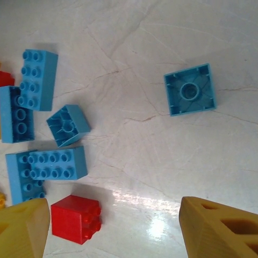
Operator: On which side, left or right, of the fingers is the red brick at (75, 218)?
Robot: Left.
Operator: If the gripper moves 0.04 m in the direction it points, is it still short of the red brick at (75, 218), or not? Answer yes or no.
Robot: Yes.
